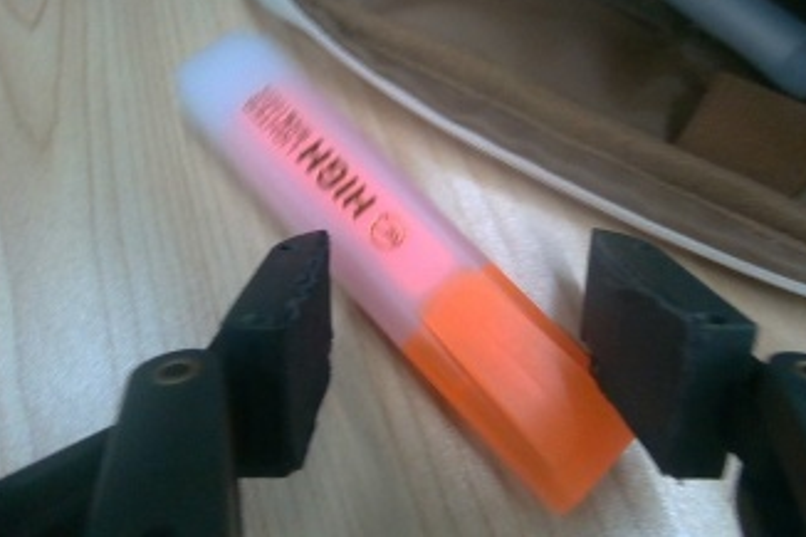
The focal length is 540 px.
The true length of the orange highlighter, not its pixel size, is 12.1 centimeters.
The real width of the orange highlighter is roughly 2.4 centimeters.
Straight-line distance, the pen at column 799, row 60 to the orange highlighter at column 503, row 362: 8.5 centimeters.
